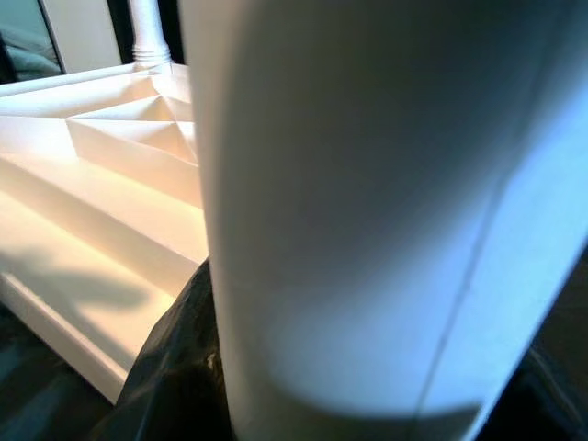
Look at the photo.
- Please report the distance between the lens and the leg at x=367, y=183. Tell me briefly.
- It's 4.4 centimetres away.
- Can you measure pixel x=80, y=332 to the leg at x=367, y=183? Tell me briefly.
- About 19.0 centimetres, straight-line.
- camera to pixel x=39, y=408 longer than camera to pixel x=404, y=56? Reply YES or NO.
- YES.
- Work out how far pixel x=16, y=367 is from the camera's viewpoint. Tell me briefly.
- Roughly 19.4 centimetres.
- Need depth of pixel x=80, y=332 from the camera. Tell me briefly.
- 18.3 centimetres or so.
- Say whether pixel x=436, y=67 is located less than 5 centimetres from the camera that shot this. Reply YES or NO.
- YES.
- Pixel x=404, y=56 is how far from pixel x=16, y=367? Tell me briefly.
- Around 24.1 centimetres.
